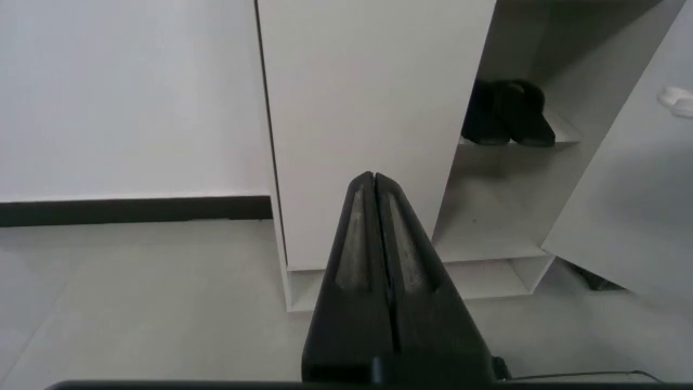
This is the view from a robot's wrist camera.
What distance separates the point at (310,218) from the point at (637,314) (cm)?
Answer:
approximately 71.8 centimetres
Pick the farther one: the point at (310,218) or the point at (637,314).
Answer:
the point at (637,314)
How far is the point at (485,211) from where the picture was taken (cm)?
Answer:
approximately 72.8 centimetres
Taking 39 centimetres as the threshold, is the point at (587,206) beyond it from the camera? Yes or no?
Answer:
yes
Now determine: the point at (595,87) or the point at (582,263), which is farther from the camera?
Answer:
the point at (582,263)
In this photo, does the point at (499,49) lie less than 200 centimetres from the point the shot was taken from? Yes or no?
Answer:
yes
